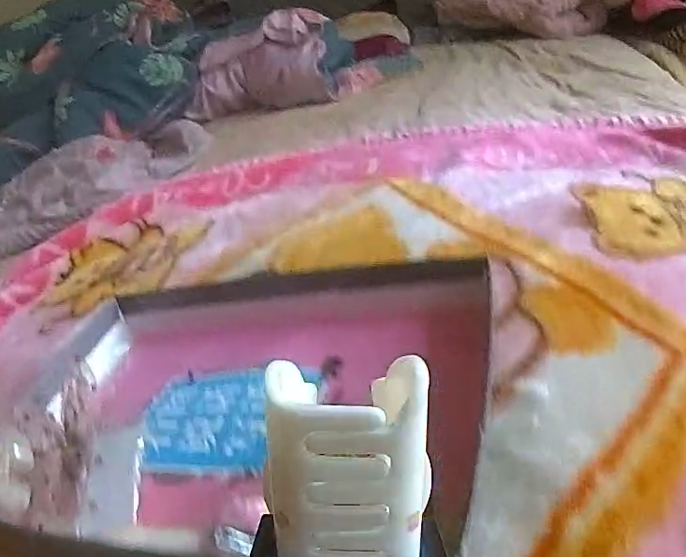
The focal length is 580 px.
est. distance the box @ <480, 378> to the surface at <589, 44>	50.1 inches
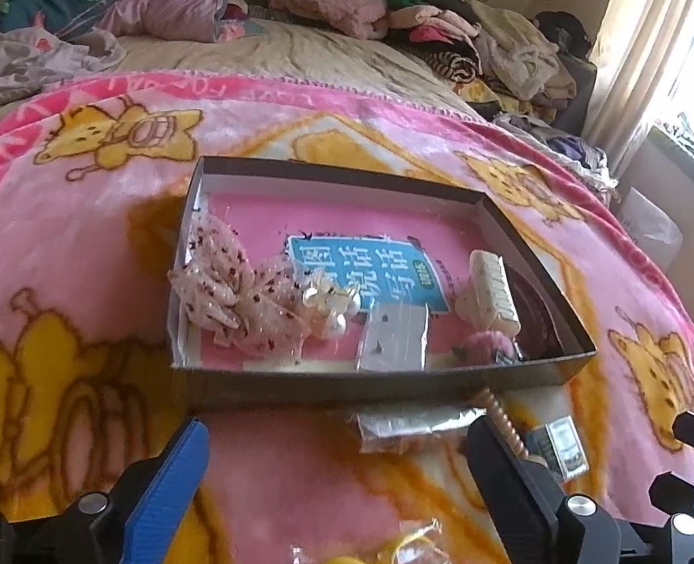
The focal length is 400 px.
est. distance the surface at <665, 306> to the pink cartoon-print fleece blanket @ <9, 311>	29.5 inches
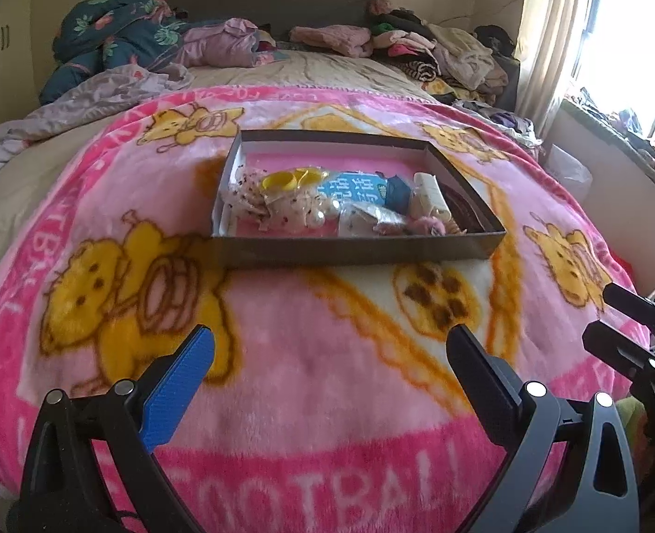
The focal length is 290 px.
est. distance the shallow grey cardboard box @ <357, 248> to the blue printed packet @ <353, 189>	5.1 inches
